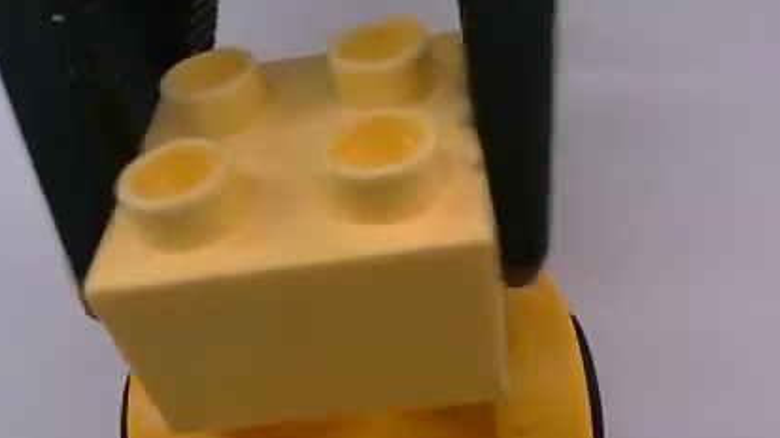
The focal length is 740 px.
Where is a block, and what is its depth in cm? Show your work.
Location: (297, 267)
Opposite edges: (99, 251), (489, 204)
Span in pixels = sqrt((489 - 99)^2 + (251 - 204)^2) = 393 px
True span: about 3.2 cm
Distance = focal length * true span / span in pixels = 740 * 3.2 / 393 = 6.0 cm
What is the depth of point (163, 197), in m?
0.062
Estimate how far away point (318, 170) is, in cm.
6.4
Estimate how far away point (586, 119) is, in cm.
16.0
